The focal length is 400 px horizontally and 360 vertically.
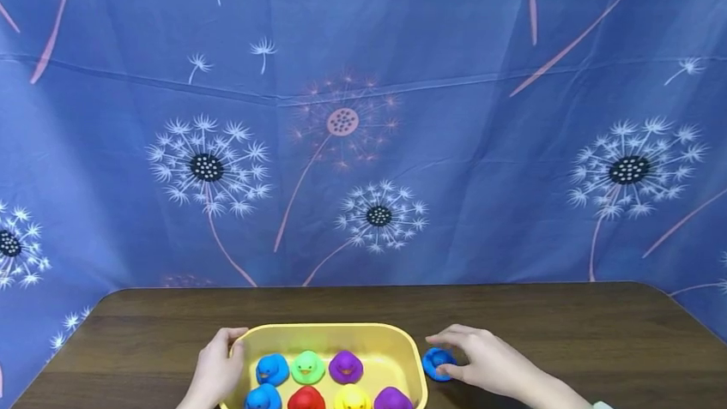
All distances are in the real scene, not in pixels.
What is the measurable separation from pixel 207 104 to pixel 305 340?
389 mm

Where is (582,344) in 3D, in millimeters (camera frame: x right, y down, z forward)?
(318, 228, 607)

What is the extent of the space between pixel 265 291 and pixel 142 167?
1.075ft

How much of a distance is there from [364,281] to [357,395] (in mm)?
292

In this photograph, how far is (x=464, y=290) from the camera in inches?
29.65

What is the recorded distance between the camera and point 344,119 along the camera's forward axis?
54.7cm

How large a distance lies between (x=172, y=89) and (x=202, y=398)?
1.378ft

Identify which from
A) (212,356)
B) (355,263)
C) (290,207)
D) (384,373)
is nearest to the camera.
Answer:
(212,356)

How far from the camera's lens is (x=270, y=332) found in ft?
1.799

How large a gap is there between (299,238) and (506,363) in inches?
14.51

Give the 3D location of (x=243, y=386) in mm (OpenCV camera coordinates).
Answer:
(-163, 275, 508)

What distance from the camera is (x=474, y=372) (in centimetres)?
44.8

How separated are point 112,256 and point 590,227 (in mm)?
826

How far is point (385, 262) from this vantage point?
713 millimetres

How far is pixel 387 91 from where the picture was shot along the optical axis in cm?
53.6

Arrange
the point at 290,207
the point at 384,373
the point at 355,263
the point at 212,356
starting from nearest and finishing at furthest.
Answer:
the point at 212,356 < the point at 384,373 < the point at 290,207 < the point at 355,263

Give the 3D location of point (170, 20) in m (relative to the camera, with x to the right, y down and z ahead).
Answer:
(-0.225, -0.238, 0.463)

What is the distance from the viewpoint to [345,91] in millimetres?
527

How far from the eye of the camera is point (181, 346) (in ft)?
1.888

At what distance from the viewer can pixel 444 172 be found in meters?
0.616

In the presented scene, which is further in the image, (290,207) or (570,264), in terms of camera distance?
(570,264)

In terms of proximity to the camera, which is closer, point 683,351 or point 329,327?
point 329,327

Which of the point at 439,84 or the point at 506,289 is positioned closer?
the point at 439,84
